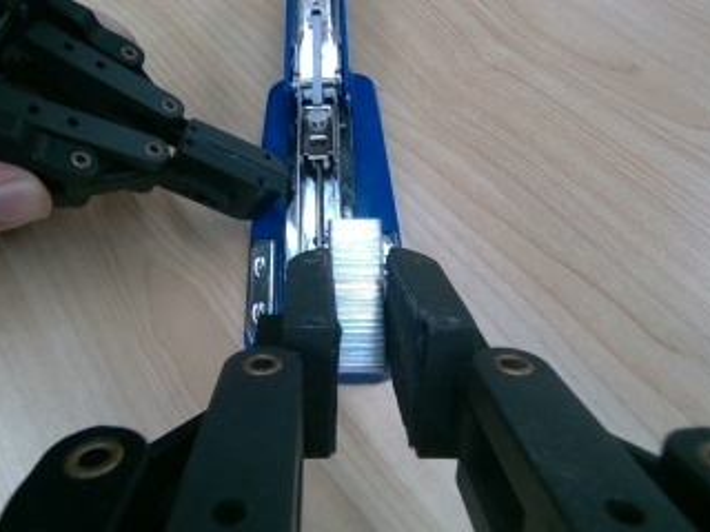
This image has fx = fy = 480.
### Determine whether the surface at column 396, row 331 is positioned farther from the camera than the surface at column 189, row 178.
no

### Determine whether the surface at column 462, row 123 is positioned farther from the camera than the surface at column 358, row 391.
yes

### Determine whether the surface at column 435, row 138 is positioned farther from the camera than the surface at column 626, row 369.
yes

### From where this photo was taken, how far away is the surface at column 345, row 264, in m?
~0.10m

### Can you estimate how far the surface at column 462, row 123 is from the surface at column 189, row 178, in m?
~0.12m

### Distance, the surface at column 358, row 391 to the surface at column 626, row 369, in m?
~0.09m

